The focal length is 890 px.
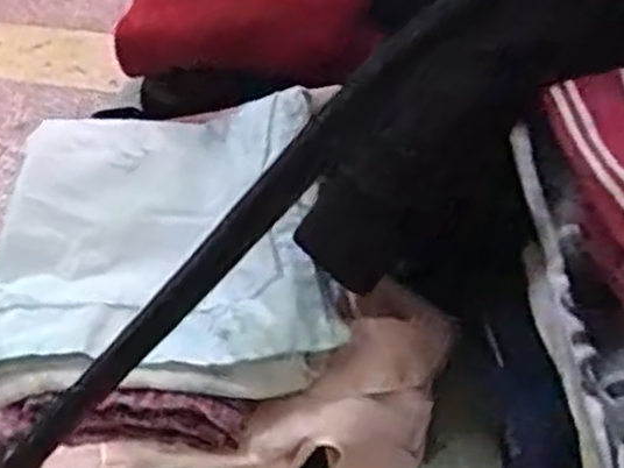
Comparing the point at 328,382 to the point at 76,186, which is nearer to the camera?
the point at 328,382

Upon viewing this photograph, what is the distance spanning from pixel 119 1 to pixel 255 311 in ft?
5.814

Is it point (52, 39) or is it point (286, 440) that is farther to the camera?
point (52, 39)

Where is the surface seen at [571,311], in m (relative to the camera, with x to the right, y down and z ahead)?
(0.137, 0.041, 0.475)

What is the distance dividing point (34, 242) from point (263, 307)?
0.678 feet

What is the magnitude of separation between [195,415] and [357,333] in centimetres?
12.3

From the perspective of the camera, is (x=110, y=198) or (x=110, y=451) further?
(x=110, y=198)

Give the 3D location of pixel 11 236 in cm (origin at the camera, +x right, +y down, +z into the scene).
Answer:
(-23.2, 0.2, 67.6)

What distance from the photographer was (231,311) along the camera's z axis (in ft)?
1.933

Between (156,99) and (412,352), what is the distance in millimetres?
372

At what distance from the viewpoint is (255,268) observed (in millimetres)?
593

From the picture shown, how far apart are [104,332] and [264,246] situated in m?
0.122

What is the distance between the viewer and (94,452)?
0.560 meters

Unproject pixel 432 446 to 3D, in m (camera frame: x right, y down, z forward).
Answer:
(0.078, 0.139, 0.582)

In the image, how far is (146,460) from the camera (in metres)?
0.559

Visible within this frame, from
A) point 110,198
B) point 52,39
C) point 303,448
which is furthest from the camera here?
point 52,39

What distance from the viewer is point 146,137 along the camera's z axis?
75.4 centimetres

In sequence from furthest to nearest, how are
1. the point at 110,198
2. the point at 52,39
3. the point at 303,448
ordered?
the point at 52,39 > the point at 110,198 > the point at 303,448

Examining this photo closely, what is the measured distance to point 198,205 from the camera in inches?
27.34

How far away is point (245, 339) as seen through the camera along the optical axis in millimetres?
561

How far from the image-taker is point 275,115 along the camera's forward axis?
27.50 inches

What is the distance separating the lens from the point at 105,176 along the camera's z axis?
2.330 ft

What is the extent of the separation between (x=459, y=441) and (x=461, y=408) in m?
0.022
